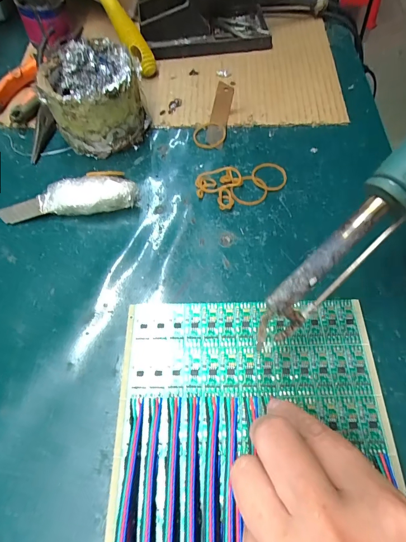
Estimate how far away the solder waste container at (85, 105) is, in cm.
30.1
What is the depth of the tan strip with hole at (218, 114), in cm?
33.5
